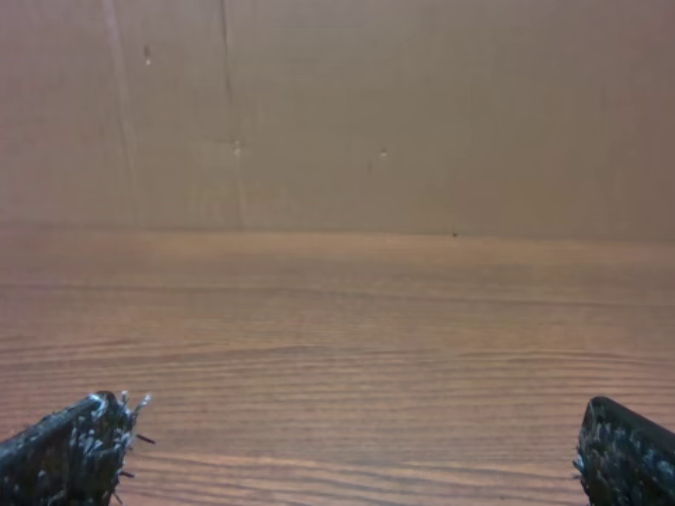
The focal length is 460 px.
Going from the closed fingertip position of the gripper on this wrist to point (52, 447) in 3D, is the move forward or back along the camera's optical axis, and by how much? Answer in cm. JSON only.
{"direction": "back", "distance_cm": 2.2}

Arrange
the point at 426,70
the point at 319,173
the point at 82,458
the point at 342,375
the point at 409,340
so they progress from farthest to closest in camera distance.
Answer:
1. the point at 319,173
2. the point at 426,70
3. the point at 409,340
4. the point at 342,375
5. the point at 82,458

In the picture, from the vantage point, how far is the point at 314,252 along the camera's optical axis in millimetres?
570

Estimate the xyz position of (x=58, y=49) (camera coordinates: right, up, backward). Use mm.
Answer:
(-338, 247, -567)

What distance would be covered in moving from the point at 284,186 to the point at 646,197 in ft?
1.556

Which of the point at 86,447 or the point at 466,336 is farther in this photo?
the point at 466,336

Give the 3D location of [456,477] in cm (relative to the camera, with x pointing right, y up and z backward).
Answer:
(7.5, -14.1, -28.3)

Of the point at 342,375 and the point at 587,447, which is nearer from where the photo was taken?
the point at 587,447

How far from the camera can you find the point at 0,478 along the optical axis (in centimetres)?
6.4

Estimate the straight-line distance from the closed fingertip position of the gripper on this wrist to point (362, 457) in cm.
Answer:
22.8

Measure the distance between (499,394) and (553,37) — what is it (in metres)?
0.409

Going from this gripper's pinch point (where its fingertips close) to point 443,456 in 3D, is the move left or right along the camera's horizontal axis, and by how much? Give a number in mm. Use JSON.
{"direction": "right", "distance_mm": 66}

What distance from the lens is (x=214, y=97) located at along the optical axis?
1.882ft

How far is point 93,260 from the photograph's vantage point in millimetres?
563

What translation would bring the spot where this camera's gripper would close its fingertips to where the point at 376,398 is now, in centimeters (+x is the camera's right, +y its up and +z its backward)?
(2.5, -7.6, -25.2)

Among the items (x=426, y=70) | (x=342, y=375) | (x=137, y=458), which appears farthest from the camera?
(x=426, y=70)

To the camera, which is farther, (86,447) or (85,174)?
(85,174)

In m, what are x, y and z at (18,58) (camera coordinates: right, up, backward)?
(-0.390, 0.240, -0.575)

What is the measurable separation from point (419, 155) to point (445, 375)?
308 mm

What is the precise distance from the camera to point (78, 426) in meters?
0.079

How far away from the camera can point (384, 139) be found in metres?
0.574

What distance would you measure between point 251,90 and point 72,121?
0.790ft

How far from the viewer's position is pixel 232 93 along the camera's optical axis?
1.867ft

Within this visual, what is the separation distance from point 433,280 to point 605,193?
0.275 metres

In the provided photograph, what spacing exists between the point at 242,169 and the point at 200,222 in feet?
0.332

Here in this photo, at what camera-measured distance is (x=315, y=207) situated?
620 mm

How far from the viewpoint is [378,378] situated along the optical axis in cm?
36.5
